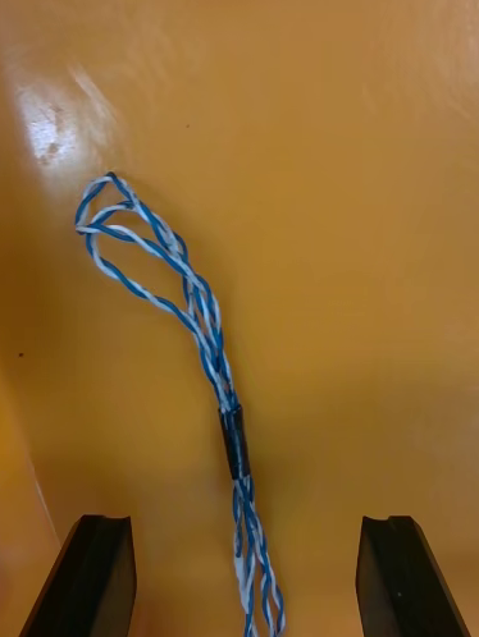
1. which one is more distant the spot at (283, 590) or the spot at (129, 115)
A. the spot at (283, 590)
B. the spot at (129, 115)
A. the spot at (283, 590)
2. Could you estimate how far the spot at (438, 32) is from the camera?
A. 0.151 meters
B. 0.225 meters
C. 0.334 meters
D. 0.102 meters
D. 0.102 meters
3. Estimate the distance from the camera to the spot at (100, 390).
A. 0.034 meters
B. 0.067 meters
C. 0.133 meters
C. 0.133 meters
